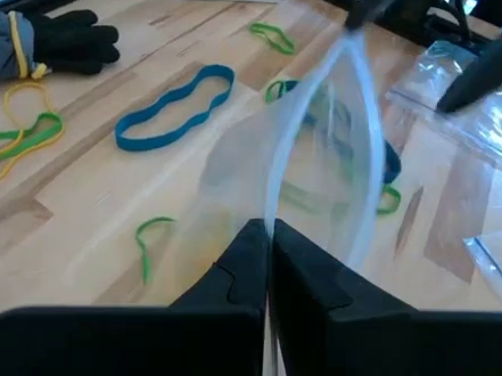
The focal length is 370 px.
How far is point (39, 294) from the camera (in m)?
0.252
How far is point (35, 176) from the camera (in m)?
0.309
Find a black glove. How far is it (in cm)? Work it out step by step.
Pixel: (73, 43)
Edge pixels: (34, 47), (118, 39)
Apparent span = sqrt((118 - 34)^2 + (47 - 39)^2) = 84 px
True span ≈ 8.8 cm
Depth = focal length * true span / apparent span = 370 * 8.8 / 84 = 38.8 cm
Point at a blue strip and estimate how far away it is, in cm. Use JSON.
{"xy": [131, 144], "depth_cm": 33.8}
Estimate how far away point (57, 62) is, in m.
0.375
